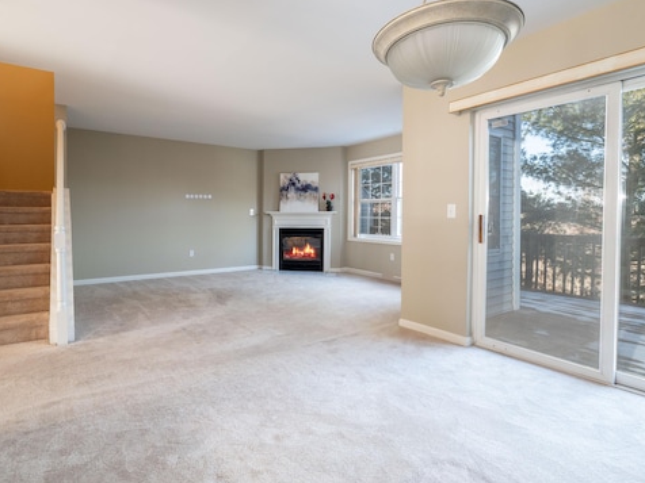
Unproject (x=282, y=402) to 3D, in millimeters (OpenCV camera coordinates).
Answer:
(-241, 935, 2205)

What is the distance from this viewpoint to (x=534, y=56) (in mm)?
2869

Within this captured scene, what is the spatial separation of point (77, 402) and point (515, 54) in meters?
3.77

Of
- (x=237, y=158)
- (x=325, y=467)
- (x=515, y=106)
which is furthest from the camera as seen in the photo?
(x=237, y=158)

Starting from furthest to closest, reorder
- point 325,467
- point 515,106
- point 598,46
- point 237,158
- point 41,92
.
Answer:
1. point 237,158
2. point 41,92
3. point 515,106
4. point 598,46
5. point 325,467

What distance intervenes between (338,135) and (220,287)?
315 centimetres

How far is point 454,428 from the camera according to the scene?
2024 mm

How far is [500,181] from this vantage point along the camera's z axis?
10.5 ft

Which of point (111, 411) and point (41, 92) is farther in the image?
point (41, 92)

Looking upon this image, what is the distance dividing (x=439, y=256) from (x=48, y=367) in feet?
10.6

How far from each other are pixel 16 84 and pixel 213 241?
12.3ft

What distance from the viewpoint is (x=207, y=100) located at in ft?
14.2

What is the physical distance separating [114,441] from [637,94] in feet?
11.8

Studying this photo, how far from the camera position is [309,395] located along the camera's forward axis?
7.55 feet

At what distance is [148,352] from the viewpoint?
2.89 m

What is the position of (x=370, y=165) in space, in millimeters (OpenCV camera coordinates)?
(837, -1374, 6984)

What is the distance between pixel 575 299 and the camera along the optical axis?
284cm

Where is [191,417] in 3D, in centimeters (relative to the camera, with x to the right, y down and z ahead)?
(-71, 95, 200)

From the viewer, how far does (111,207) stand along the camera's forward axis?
5829 mm

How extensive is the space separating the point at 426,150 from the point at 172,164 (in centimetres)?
463

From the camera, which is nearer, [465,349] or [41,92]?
[465,349]

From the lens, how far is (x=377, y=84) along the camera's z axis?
3.92 m

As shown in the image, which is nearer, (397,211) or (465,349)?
(465,349)
